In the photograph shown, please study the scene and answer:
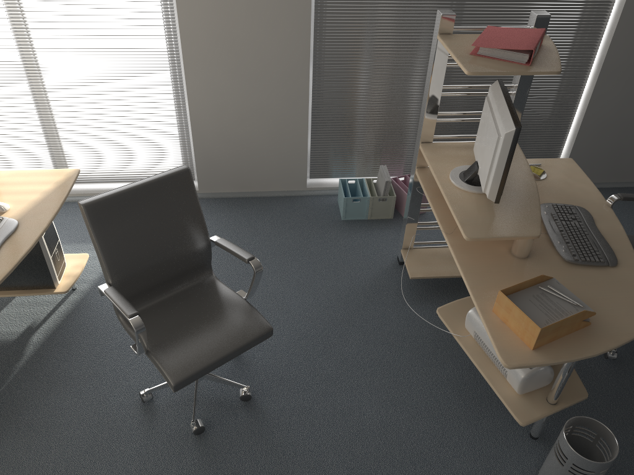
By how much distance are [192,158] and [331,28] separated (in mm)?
1371

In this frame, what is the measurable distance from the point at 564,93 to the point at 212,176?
2.60 m

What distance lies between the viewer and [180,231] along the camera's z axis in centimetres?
244

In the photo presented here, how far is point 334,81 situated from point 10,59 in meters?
2.04

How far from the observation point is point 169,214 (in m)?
2.40

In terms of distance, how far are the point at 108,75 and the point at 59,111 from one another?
17.2 inches

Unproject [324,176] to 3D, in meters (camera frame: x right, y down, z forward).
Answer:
(0.06, -0.46, 4.16)

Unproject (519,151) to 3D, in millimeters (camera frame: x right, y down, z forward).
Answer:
(1084, -460, 2945)

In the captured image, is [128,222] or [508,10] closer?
[128,222]

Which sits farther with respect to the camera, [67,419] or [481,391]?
[481,391]

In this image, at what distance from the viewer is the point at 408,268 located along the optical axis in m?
3.31

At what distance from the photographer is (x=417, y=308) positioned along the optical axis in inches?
128

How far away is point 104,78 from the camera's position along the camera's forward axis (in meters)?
3.53

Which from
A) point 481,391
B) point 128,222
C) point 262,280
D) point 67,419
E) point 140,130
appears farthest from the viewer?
point 140,130

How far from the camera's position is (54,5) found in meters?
3.34

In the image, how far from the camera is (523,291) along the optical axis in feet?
7.25

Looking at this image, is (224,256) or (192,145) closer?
(224,256)

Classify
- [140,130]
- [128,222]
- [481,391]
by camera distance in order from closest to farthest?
[128,222], [481,391], [140,130]

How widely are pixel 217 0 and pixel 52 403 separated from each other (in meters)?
2.38

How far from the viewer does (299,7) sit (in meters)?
3.31

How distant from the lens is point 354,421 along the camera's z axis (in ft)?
8.64

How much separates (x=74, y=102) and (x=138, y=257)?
1.80m

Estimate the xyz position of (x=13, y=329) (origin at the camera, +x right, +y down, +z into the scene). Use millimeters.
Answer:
(-1663, 505, 3014)
